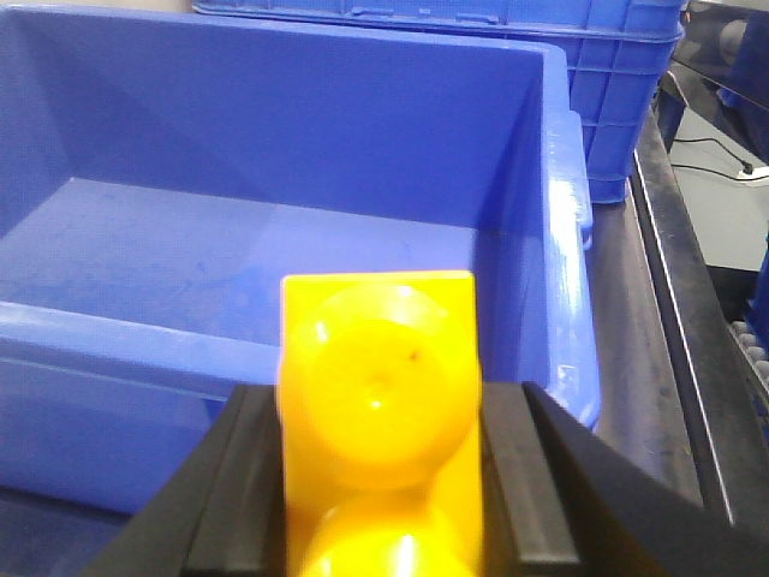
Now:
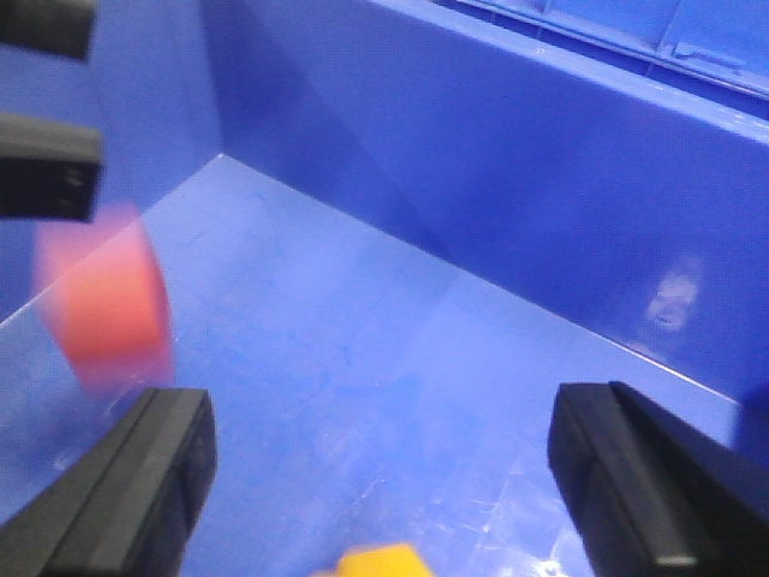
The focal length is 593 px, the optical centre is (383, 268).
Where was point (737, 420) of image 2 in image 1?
[475, 236]
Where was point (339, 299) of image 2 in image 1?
[189, 240]
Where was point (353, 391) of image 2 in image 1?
[211, 284]
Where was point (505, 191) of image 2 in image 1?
[281, 127]
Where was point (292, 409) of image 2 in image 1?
[167, 304]
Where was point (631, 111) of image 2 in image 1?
[328, 43]
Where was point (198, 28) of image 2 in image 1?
[33, 74]
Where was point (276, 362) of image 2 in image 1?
[149, 283]
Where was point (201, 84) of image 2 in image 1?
[43, 118]
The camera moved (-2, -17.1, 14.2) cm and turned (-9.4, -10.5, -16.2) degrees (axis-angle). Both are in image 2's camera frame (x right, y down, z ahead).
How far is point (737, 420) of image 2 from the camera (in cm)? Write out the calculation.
In image 1: (475, 236)
Lens distortion: small
With the camera's turn undone = (475, 236) rotated by (9.4, 10.5, 16.2) degrees = (613, 179)
Shift in y = 179 − 420 = -241 px
Pixels from centre = 179 − 268 = -89 px
Depth = (focal length × move down − pixels from centre × move ahead) / shift = (593 × (-17.1) − (-89) × 14.2) / (-241) = (-10140.3 − (-1263.8)) / (-241) = -8876.5 / (-241) = 36.8 cm
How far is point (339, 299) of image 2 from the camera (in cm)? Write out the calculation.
In image 1: (189, 240)
Lens distortion: small
With the camera's turn undone = (189, 240) rotated by (9.4, 10.5, 16.2) degrees = (328, 107)
Shift in y = 107 − 299 = -192 px
Pixels from centre = 107 − 268 = -161 px
Depth = (focal length × move down − pixels from centre × move ahead) / shift = (593 × (-17.1) − (-161) × 14.2) / (-192) = (-10140.3 − (-2286.2)) / (-192) = -7854.1 / (-192) = 40.9 cm
